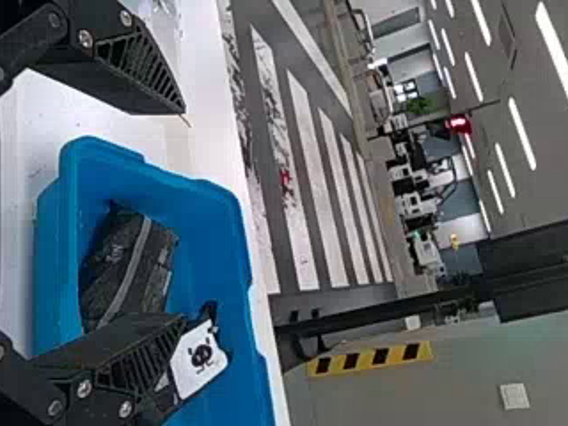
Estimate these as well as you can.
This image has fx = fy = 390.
(1) Could you tell me how far apart point (425,258) and point (68,96) really are?
A: 9.37 metres
B: 4.41 metres
Solution: A
(2) Who is nearer to the camera, point (544,347) or point (567,109)?
A: point (544,347)
B: point (567,109)
Solution: A
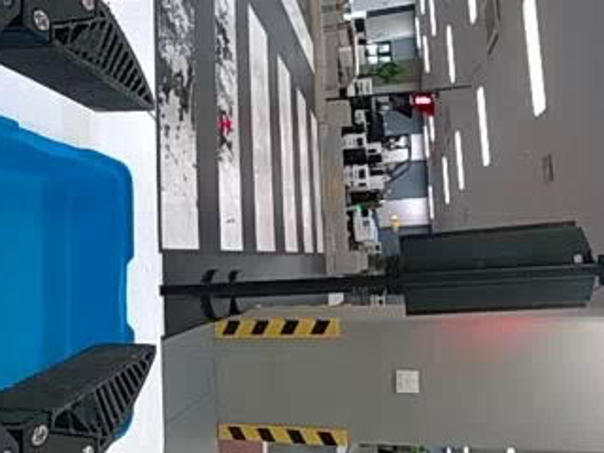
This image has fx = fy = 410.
(3) Could you tell me how far apart point (14,197) and point (223,163) really are?
A: 26.34 metres
B: 5.54 metres
C: 12.08 metres
D: 2.54 metres
Solution: D
(4) Who is nearer to the camera, point (370,157) or point (525,40)?
A: point (525,40)
B: point (370,157)
Solution: A
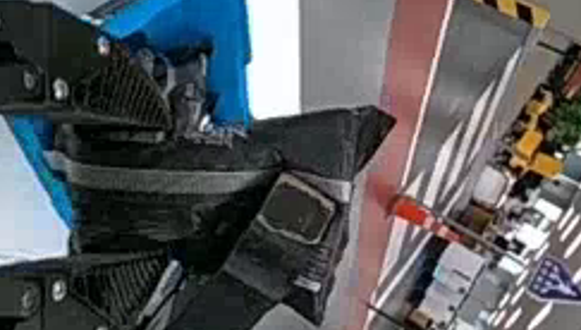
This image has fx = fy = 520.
(5) Could you tell me how far apart point (400,94) and point (37,199) really are?
A: 3.45 metres
B: 1.84 metres
Solution: A
(6) Who is nearer to the camera, point (417,115) or point (20,178)?
A: point (417,115)
B: point (20,178)
Solution: B
